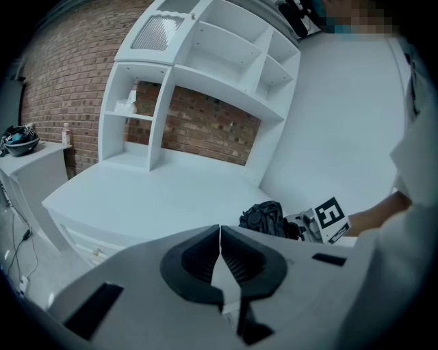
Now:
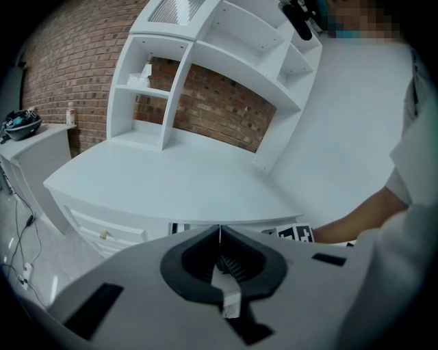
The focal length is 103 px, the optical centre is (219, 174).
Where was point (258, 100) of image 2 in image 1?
[242, 114]
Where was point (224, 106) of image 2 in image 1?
[209, 123]
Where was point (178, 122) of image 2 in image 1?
[167, 142]
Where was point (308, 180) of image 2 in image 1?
[300, 187]
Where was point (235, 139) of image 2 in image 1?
[224, 154]
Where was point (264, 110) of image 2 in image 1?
[249, 123]
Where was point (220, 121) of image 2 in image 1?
[206, 138]
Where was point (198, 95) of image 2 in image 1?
[184, 115]
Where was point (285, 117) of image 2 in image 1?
[270, 128]
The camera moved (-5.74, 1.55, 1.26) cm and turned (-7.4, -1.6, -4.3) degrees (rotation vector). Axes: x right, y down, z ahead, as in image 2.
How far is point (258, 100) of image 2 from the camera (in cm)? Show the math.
In image 1: (242, 114)
Lens distortion: too large to triangulate
Depth: about 71.3 cm
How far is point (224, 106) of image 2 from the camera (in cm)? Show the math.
In image 1: (209, 123)
Lens distortion: too large to triangulate
Depth: about 69.0 cm
